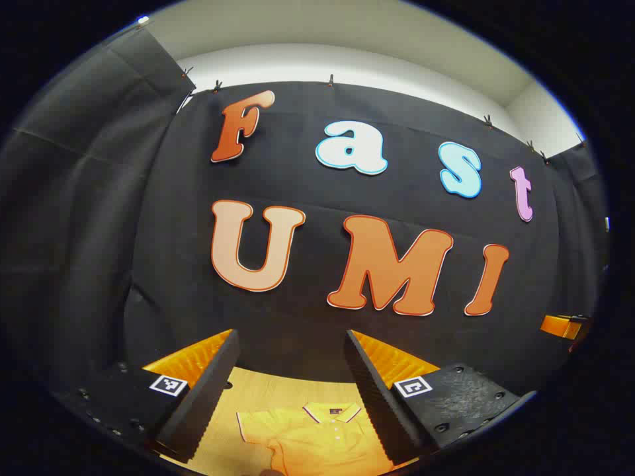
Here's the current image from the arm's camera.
The spot at <371, 187> has a depth from the camera of 63.5 cm.
Measured from the camera, the spot at <432, 195> is 59.3 cm away.
The scene depth at the spot at <276, 357> is 66.1 cm.
The spot at <281, 326> is at a depth of 66.2 cm.
The spot at <256, 205> appears at a camera distance of 68.0 cm.
